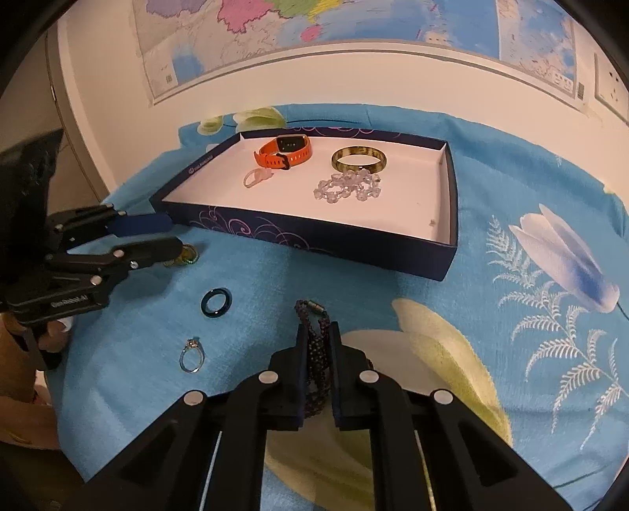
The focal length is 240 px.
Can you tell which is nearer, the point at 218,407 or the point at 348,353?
the point at 218,407

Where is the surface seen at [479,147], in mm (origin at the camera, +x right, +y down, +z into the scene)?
(230, -174, 247)

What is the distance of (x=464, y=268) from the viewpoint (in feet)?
0.478

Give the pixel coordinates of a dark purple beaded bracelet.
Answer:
(311,309)

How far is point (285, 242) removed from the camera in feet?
0.578

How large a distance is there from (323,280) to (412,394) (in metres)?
0.096

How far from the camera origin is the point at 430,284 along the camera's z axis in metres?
0.141

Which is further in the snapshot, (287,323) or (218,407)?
(287,323)

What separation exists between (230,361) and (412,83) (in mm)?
391

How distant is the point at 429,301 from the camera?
0.134 meters

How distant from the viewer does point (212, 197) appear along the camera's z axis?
24.6 centimetres

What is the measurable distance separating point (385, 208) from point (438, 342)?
0.398ft

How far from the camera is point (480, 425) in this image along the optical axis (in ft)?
0.159

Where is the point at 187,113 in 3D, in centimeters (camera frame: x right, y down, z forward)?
(-31.7, -39.0, 43.6)

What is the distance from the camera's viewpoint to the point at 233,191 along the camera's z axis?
24.6 centimetres

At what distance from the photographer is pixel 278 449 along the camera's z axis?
0.305 feet

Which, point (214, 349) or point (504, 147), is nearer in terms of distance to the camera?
point (214, 349)

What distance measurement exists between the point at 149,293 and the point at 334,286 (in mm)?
155
